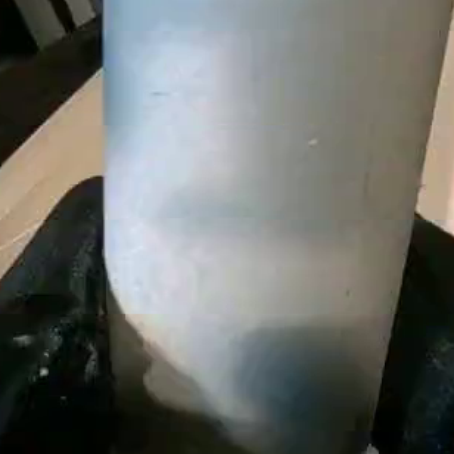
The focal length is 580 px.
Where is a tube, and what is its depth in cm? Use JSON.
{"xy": [263, 112], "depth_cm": 5.9}
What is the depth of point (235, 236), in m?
0.064
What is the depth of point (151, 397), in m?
0.076
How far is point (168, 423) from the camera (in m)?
0.077
